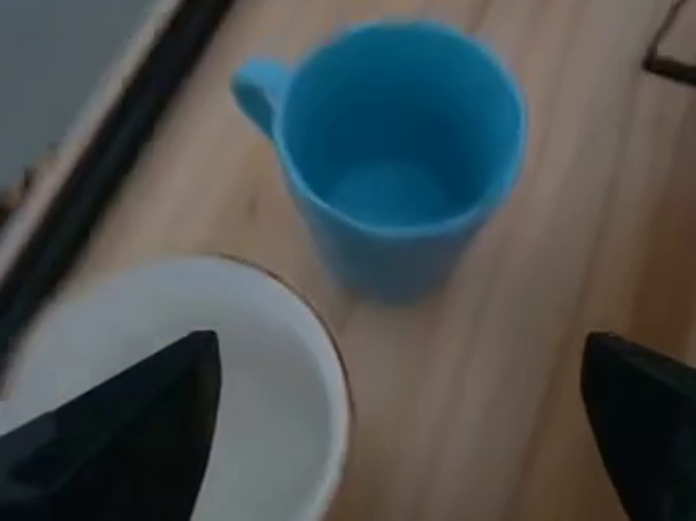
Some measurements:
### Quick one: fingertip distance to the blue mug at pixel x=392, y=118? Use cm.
18.7cm

